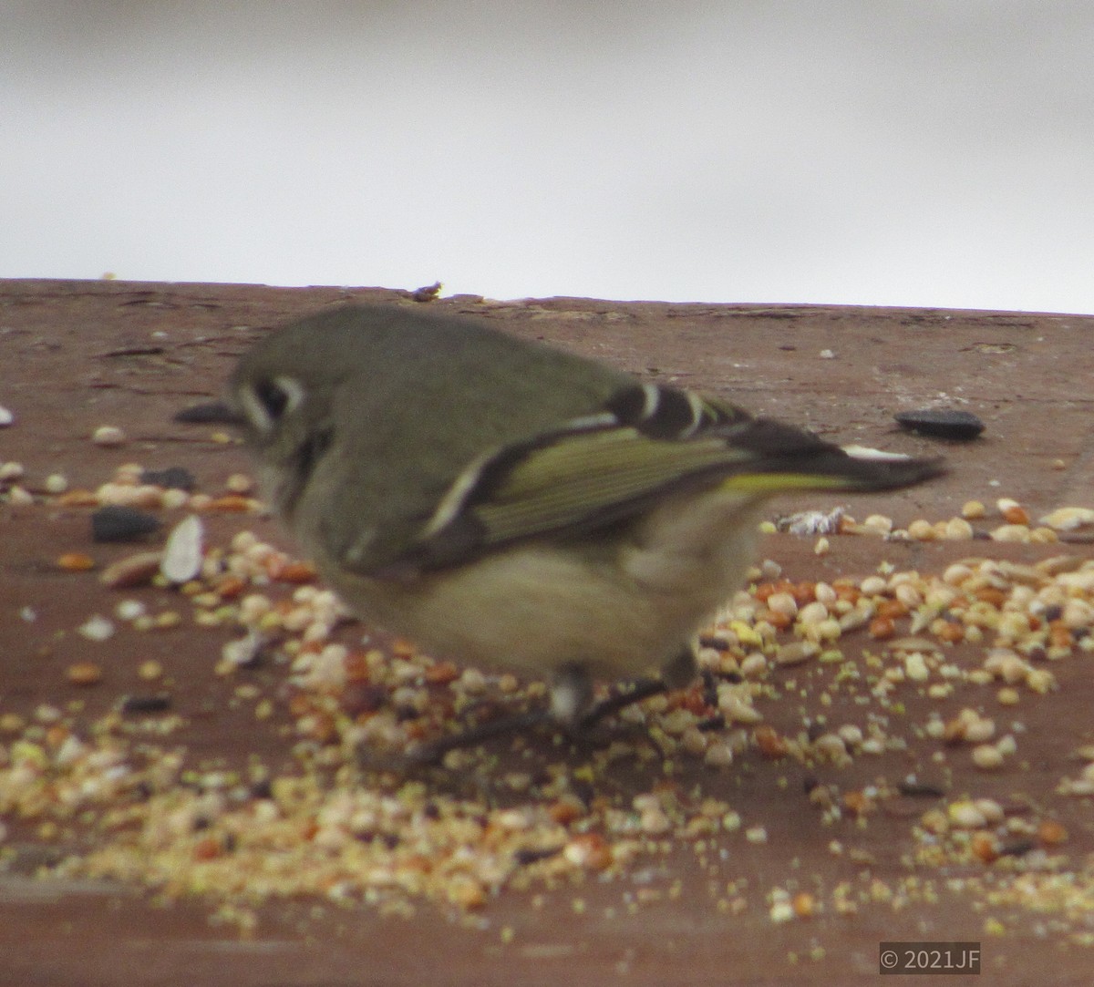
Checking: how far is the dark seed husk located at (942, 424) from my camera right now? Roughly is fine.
28 centimeters
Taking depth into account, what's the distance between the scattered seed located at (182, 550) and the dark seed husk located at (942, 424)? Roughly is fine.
11 centimeters
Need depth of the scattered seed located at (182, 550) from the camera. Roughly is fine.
24 centimeters
